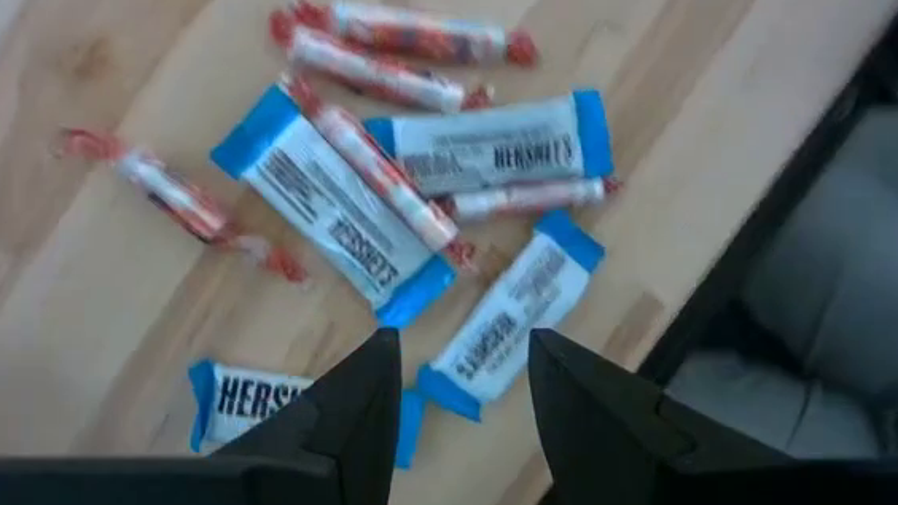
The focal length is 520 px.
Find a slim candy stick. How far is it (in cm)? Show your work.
Location: (374, 74)
Endpoints: (273, 33), (476, 108)
Size in pixels = √((476 - 273)² + (108 - 33)²) = 216 px
Actual size ≈ 7.5 cm
Distance from the camera = focal length × actual size / size in pixels = 520 × 7.5 / 216 = 18.1 cm
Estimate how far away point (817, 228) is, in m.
0.247
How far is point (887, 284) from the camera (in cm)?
26.4
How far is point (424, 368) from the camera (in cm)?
20.6
